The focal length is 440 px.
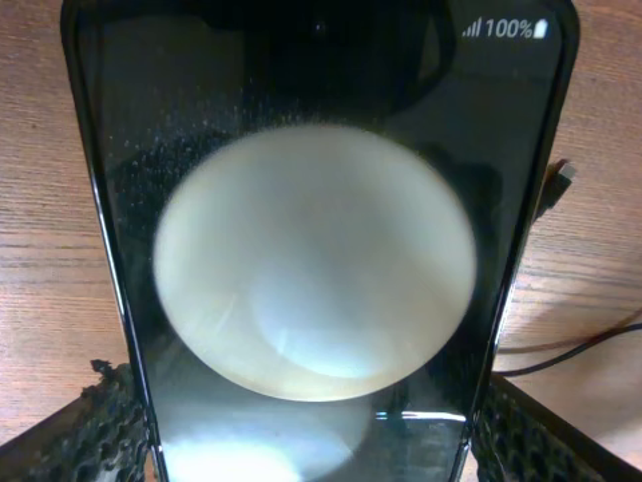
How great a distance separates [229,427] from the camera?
95 millimetres

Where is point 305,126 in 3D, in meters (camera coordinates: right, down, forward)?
(-0.002, -0.018, 0.068)

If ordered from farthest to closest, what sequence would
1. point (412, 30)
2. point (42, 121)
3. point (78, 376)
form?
1. point (78, 376)
2. point (42, 121)
3. point (412, 30)

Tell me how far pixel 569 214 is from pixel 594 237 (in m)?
0.03

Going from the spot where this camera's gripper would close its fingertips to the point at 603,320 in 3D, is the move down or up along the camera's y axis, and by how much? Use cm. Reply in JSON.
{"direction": "down", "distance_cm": 2.2}

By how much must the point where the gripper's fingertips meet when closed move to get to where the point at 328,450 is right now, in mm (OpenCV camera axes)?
(3, 14, 3)

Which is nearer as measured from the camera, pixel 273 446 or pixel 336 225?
pixel 336 225

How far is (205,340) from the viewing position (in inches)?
3.31

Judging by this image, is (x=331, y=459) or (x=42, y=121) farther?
(x=42, y=121)

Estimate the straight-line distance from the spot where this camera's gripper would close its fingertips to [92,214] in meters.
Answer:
0.17

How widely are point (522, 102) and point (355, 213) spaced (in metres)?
0.03

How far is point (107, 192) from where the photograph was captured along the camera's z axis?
73 mm

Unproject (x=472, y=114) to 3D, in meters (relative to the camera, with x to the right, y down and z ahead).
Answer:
(0.024, -0.020, 0.067)

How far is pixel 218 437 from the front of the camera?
9.7cm

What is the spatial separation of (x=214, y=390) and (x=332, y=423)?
2.7cm

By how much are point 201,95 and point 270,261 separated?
30 mm

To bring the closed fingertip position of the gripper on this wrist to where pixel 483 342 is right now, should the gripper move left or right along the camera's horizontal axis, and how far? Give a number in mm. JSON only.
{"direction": "right", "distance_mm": 33}

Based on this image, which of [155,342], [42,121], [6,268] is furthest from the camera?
[6,268]

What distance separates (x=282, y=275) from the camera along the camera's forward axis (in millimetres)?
78

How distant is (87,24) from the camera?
62 mm

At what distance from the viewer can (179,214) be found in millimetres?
74

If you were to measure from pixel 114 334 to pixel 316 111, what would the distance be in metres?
0.23

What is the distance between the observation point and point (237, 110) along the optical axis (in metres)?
0.07

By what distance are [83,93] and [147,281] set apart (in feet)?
0.11

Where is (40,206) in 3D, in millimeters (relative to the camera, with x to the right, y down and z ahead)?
(-136, -17, 208)

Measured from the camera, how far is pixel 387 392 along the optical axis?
91 mm

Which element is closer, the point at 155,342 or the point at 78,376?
the point at 155,342
